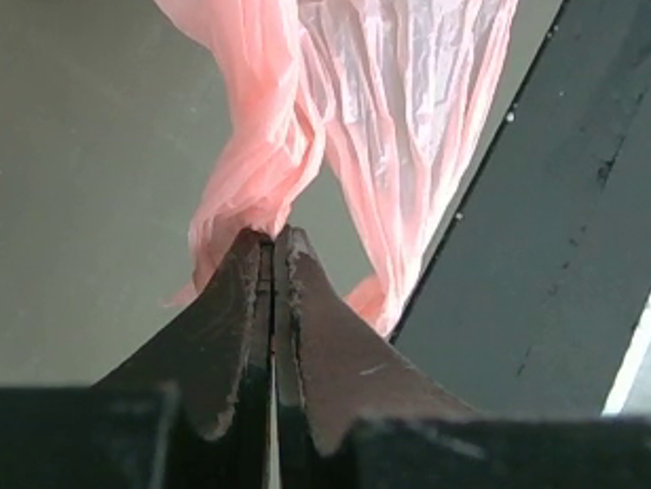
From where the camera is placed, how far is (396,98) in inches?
6.92

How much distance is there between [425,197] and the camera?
17.3cm

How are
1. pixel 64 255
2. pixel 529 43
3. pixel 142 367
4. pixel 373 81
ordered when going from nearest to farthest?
pixel 142 367 → pixel 373 81 → pixel 64 255 → pixel 529 43

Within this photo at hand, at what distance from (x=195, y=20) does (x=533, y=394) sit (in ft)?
0.947

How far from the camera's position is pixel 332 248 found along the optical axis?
33.6 centimetres

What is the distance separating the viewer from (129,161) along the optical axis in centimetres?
29.2

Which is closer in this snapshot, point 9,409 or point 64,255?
point 9,409

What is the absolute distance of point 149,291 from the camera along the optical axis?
298 millimetres

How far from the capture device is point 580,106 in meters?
0.396

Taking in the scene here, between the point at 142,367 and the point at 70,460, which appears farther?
the point at 142,367

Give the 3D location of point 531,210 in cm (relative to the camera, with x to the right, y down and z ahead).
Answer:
(9.3, -1.6, 38.3)

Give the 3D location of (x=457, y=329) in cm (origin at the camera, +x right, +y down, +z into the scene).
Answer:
(5.6, 3.5, 36.5)

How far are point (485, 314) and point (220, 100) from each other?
151 mm

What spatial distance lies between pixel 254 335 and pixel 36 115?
205 millimetres

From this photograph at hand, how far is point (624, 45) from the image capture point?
40.9cm

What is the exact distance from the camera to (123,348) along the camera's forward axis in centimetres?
29.5

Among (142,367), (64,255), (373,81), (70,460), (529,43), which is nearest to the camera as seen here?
(70,460)

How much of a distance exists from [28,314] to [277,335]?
0.200 meters

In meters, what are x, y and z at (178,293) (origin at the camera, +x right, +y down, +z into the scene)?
(-0.054, 0.017, 0.304)

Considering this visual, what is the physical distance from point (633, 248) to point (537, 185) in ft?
0.216

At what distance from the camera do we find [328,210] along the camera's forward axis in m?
0.334

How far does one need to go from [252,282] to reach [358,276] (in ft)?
0.742

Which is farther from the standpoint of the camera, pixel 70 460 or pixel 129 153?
pixel 129 153
